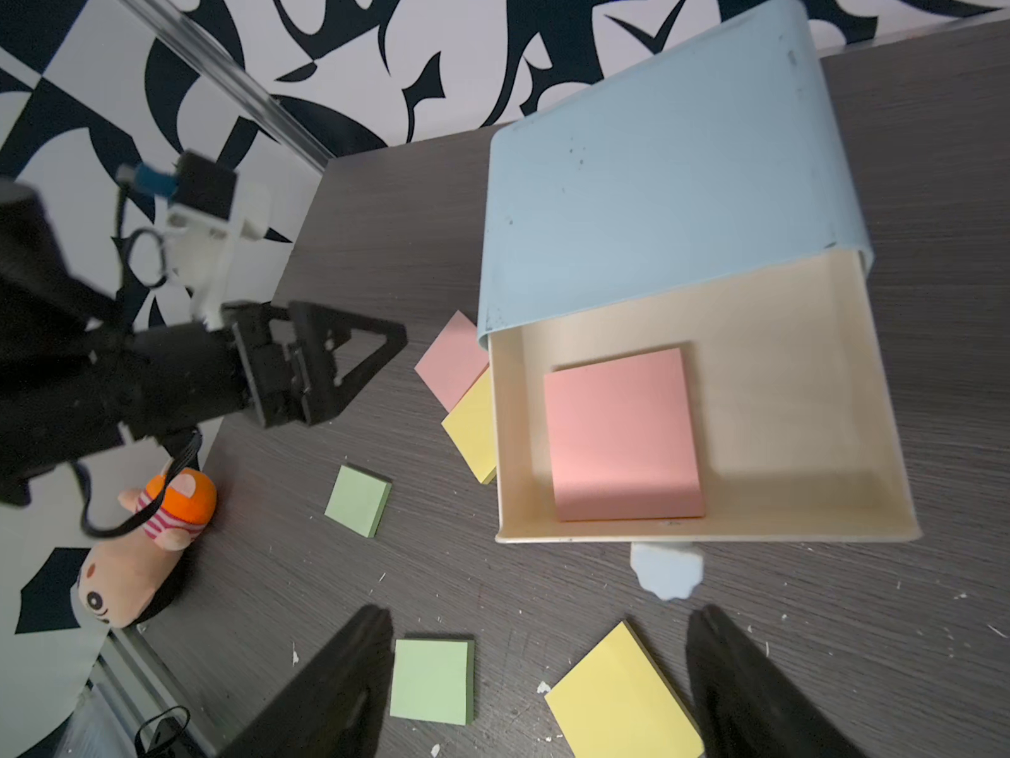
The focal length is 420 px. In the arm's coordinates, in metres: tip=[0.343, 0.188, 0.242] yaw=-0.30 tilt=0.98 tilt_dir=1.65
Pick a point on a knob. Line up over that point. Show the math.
Knob: at (667, 572)
Where the gripper would land: (713, 599)
Gap right in the picture ~ 0.003 m
Gap up in the picture ~ 0.013 m
Picture right, in the arm's axes = (cos(yaw), sin(yaw)) = (cos(-0.30), sin(-0.30)) = (0.955, -0.296)
Picture up, in the arm's axes = (-sin(yaw), cos(yaw)) = (0.296, 0.955)
Move = gap right * picture right + gap up * picture up = 0.003 * (0.955, -0.296) + 0.013 * (0.296, 0.955) = (0.007, 0.012) m
New position = tip + move = (0.343, 0.188) + (0.007, 0.012) = (0.350, 0.200) m
Distance to move = sqrt(0.007**2 + 0.012**2) = 0.014 m
Lined up to begin with (within 0.02 m)? 0.014 < 0.02, so yes
